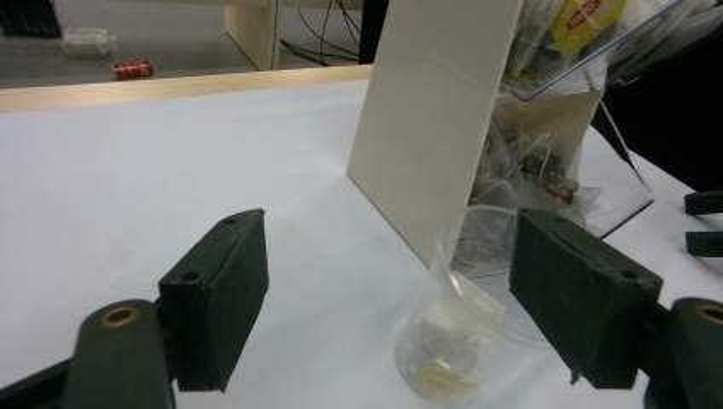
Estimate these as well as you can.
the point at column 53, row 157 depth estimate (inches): 10.2
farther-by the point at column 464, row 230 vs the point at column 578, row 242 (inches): 3.8
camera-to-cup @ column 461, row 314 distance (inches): 5.7
